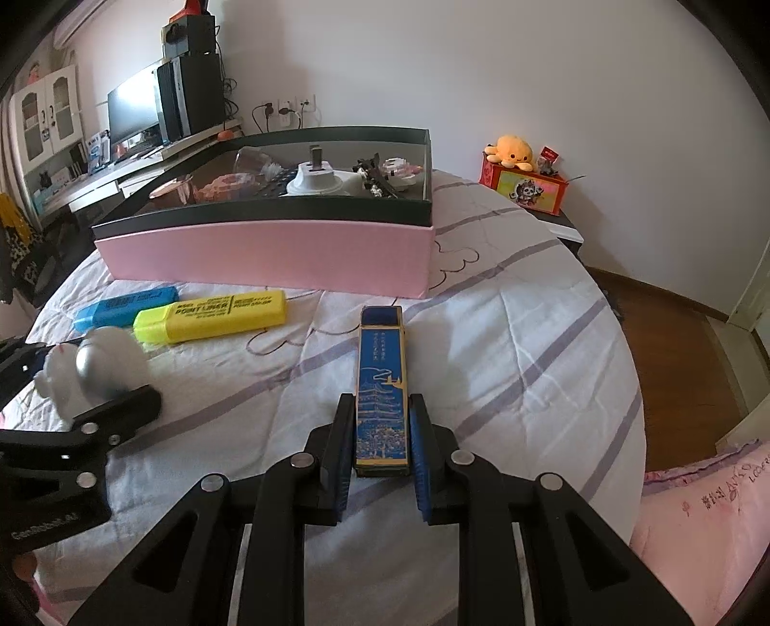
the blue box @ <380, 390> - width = 0.8in
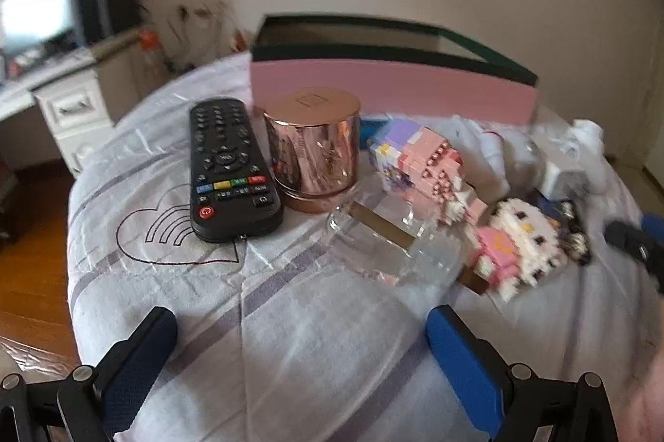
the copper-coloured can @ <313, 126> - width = 1.7in
